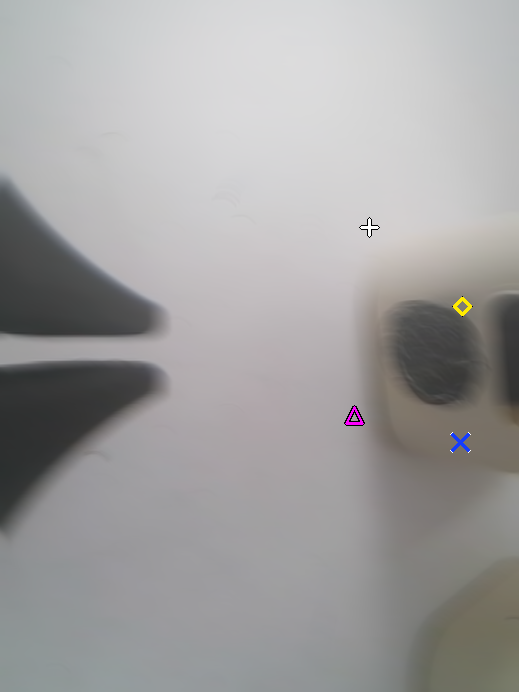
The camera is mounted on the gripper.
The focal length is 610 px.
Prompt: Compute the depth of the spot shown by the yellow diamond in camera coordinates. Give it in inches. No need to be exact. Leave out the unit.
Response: 14

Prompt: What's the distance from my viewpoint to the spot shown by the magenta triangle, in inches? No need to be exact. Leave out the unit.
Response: 16

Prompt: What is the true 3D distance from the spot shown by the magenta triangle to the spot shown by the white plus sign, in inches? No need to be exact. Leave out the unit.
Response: 5

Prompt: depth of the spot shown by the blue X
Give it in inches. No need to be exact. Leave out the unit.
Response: 15

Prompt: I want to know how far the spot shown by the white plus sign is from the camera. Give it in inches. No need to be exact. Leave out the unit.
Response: 16

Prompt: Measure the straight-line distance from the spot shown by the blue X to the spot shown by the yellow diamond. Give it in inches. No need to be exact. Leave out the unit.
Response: 3

